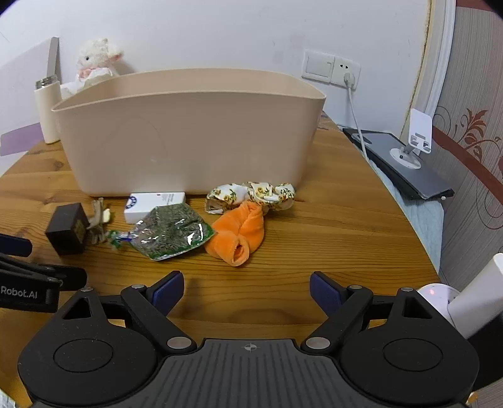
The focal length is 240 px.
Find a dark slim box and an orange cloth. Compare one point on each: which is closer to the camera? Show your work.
Dark slim box: pixel (65, 231), depth ~ 15.9 cm
Orange cloth: pixel (240, 228), depth ~ 19.5 cm
Depths: 15.9 < 19.5
Answer: dark slim box
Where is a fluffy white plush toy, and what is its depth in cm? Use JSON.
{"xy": [98, 56], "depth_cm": 39.6}
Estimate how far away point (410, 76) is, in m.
0.512
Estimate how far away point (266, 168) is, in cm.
22.9
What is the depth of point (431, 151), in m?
0.574
